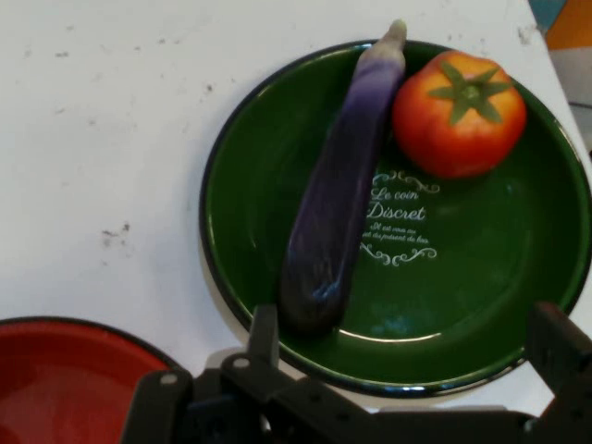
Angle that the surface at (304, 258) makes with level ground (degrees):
5
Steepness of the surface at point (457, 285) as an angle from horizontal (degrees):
2
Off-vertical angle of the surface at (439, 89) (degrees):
83
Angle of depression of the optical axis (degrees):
66
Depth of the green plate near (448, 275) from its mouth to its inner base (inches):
1.2
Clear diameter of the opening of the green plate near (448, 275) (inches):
8.3
